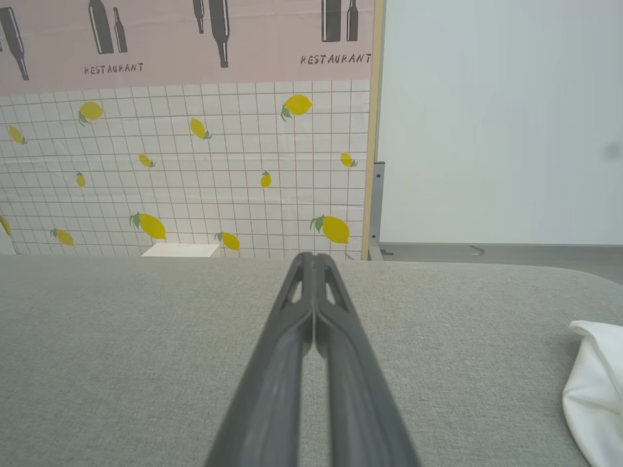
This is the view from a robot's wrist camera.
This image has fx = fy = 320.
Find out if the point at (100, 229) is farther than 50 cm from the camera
Yep.
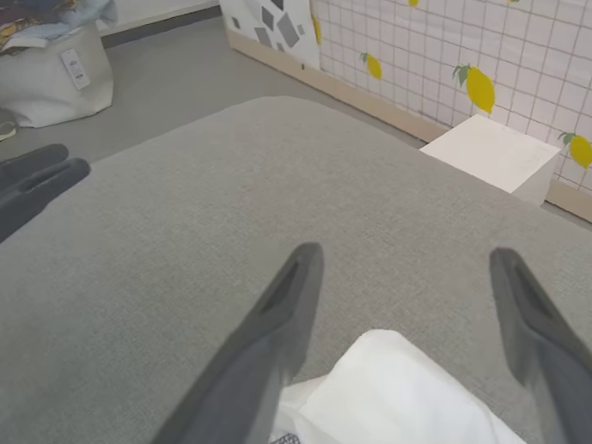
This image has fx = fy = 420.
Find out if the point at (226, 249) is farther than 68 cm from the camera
Nope.
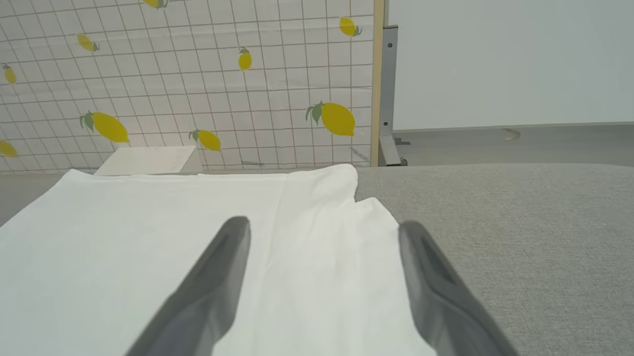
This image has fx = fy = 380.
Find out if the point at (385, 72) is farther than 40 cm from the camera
Yep.
